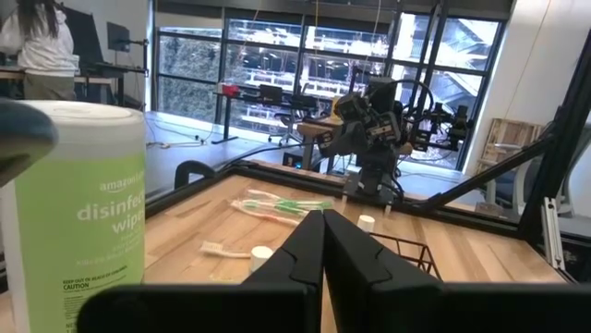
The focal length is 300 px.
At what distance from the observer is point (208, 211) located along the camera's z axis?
581mm

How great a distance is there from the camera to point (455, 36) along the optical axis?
397.5 centimetres

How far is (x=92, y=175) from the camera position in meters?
0.228

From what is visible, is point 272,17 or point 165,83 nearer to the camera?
point 272,17

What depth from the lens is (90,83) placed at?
3.274m

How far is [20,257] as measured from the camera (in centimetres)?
23.3

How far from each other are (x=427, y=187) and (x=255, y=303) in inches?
151.24

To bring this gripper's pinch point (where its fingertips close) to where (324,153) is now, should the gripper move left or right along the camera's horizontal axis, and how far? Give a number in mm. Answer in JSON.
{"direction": "right", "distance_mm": 49}

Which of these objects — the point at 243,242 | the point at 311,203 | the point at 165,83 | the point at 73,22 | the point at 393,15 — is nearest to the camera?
the point at 243,242

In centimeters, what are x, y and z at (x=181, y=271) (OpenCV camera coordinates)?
(-15.6, 13.7, 39.9)

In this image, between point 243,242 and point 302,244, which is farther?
point 243,242

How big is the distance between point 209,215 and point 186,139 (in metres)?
4.232

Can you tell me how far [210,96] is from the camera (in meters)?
4.930

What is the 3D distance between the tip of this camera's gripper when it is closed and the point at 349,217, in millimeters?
557

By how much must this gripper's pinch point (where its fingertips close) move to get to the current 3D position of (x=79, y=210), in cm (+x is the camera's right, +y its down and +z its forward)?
(-17.9, 1.3, 12.1)

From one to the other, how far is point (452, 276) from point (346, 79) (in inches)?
164.69

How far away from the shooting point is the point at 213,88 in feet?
16.052

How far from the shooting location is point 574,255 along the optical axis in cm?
64.2

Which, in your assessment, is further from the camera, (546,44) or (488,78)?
(488,78)

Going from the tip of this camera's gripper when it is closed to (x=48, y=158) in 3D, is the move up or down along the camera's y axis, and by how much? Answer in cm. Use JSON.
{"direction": "up", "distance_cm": 2.7}

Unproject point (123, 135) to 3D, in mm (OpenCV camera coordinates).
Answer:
(-143, -28, 244)

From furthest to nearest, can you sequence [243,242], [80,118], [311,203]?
[311,203]
[243,242]
[80,118]

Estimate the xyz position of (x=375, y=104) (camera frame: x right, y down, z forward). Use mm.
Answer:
(163, -134, 625)

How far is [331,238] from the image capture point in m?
0.086

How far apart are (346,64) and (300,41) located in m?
0.771

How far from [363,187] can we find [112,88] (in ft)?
12.669

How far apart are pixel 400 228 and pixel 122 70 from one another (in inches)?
166.26
